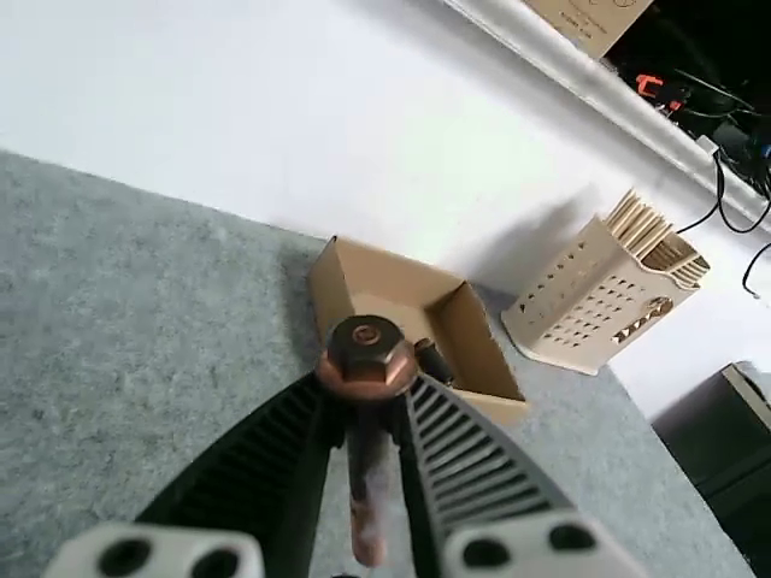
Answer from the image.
Compare the true physical dimensions of the perforated beige holder at (611,285) and the copper-coloured hex-head bolt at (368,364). Which is smaller?
A: the copper-coloured hex-head bolt B: the perforated beige holder
Answer: A
Compared to the perforated beige holder at (611,285), is the copper-coloured hex-head bolt more to the left or to the right in this photo?
A: right B: left
Answer: B
Would a robot that picked up the perforated beige holder at (611,285) and carried it to the copper-coloured hex-head bolt need to move it farther from the camera or closer to the camera?
A: farther B: closer
Answer: B
